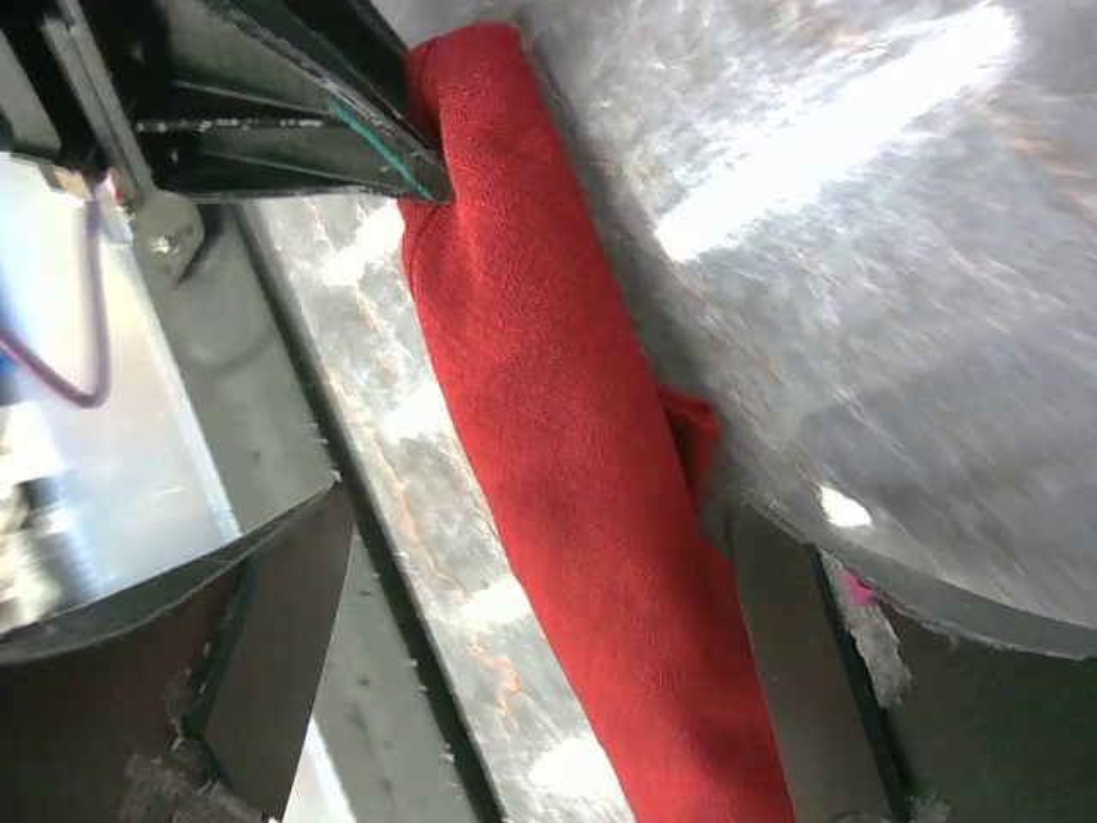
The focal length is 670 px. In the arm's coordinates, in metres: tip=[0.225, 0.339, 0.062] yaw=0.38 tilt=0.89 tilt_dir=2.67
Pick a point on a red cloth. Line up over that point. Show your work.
Red cloth: pixel (557, 407)
Where the gripper would land: (586, 483)
Gap right in the image ≈ -0.011 m
Gap up in the image ≈ 0.017 m
Image right, in the arm's axes = (cos(yaw), sin(yaw)) = (cos(0.38), sin(0.38)) = (0.929, 0.371)
Image up, in the arm's axes = (-sin(yaw), cos(yaw)) = (-0.371, 0.929)
Move = gap right * image right + gap up * image up = -0.011 * (0.929, 0.371) + 0.017 * (-0.371, 0.929) = (-0.017, 0.012) m
New position = tip + move = (0.225, 0.339) + (-0.017, 0.012) = (0.208, 0.351) m
Length of the move = sqrt((-0.017)^2 + 0.012^2) = 0.021 m
Already lined up (within 0.02 m)? 0.021 >= 0.02, so no
